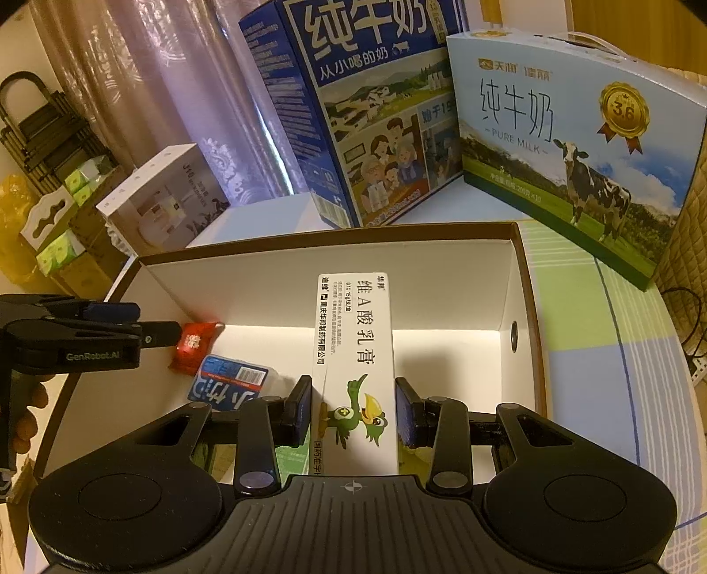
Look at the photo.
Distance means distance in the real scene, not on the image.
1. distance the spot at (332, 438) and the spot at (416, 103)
0.335 m
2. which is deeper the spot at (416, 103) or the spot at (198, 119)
the spot at (198, 119)
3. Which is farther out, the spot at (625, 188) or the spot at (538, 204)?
the spot at (538, 204)
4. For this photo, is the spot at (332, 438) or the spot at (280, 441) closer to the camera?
the spot at (280, 441)
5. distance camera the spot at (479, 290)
0.229 m
